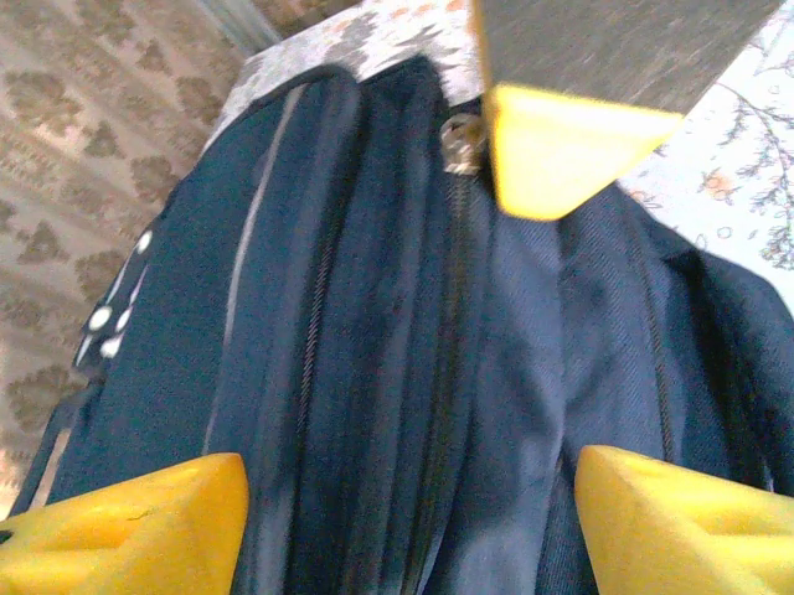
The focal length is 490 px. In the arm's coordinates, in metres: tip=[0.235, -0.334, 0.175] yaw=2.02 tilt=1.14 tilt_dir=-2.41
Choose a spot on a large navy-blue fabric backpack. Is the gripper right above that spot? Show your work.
Large navy-blue fabric backpack: at (410, 353)
Where the gripper would land: (444, 489)
Gap right in the image ≈ -0.003 m
Gap up in the image ≈ 0.029 m
Image right, in the arm's axes = (cos(yaw), sin(yaw)) = (cos(2.02), sin(2.02)) = (-0.434, 0.901)
Image up, in the arm's axes = (-sin(yaw), cos(yaw)) = (-0.901, -0.434)
Move = gap right × image right + gap up × image up = -0.003 × (-0.434, 0.901) + 0.029 × (-0.901, -0.434) = (-0.025, -0.015) m
New position = tip + move = (0.235, -0.334) + (-0.025, -0.015) = (0.210, -0.349) m
Distance to move = √((-0.025)² + (-0.015)²) = 0.029 m
Lined up (within 0.02 m)? 0.029 ≥ 0.02, so no
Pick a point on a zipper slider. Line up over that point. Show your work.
Zipper slider: at (462, 130)
Where the gripper would land: (444, 489)
Gap right in the image ≈ 0.024 m
Gap up in the image ≈ 0.076 m
Image right, in the arm's axes = (cos(yaw), sin(yaw)) = (cos(2.02), sin(2.02)) = (-0.434, 0.901)
Image up, in the arm's axes = (-sin(yaw), cos(yaw)) = (-0.901, -0.434)
Move = gap right × image right + gap up × image up = 0.024 × (-0.434, 0.901) + 0.076 × (-0.901, -0.434) = (-0.079, -0.011) m
New position = tip + move = (0.235, -0.334) + (-0.079, -0.011) = (0.156, -0.345) m
Distance to move = √((-0.079)² + (-0.011)²) = 0.080 m
Lined up before the move (within 0.02 m)? 0.080 ≥ 0.02, so no
